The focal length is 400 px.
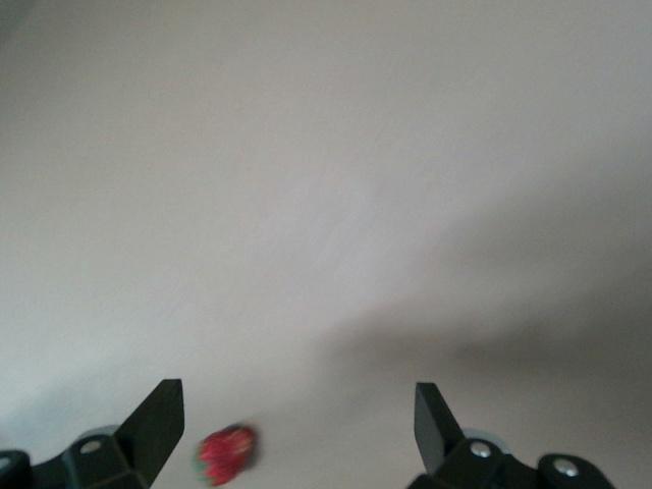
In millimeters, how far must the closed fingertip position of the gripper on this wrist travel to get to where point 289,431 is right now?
91

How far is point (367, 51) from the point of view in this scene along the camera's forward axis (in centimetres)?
20.4

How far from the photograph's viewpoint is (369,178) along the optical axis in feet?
0.685

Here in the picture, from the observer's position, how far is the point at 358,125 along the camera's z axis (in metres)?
0.209

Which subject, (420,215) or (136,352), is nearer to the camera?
(420,215)

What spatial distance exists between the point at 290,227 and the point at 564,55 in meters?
0.156

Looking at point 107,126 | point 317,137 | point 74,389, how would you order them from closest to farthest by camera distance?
1. point 317,137
2. point 107,126
3. point 74,389

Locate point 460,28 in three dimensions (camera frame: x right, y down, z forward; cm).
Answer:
(6.3, -10.5, 18.7)

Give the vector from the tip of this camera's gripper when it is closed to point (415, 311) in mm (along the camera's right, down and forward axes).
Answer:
(56, -26, 41)

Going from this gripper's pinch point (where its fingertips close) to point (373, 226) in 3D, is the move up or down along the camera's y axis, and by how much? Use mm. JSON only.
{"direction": "up", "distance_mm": 70}

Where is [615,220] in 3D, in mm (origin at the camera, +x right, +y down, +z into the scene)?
(126, -11, 171)

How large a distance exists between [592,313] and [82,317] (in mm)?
328

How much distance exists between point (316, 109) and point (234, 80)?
57mm

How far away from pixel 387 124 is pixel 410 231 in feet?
0.185

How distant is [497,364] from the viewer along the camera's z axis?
0.632 ft

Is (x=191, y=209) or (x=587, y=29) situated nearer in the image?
(x=587, y=29)

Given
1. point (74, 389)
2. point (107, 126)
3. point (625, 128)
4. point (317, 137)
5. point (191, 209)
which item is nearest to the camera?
point (625, 128)

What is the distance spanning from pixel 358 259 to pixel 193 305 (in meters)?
0.117

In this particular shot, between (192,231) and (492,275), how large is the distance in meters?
0.180

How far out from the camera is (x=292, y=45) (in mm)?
219

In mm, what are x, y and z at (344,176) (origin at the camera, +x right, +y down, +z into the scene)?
(9, -38, 214)

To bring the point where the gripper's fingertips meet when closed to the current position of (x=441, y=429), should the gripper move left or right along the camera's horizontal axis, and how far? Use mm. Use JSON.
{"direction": "right", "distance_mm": 44}

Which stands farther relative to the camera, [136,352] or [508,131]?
[136,352]

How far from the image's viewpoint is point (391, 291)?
20.9 cm

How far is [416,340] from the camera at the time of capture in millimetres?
206

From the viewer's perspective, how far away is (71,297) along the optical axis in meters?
0.296

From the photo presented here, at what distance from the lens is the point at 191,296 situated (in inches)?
10.11
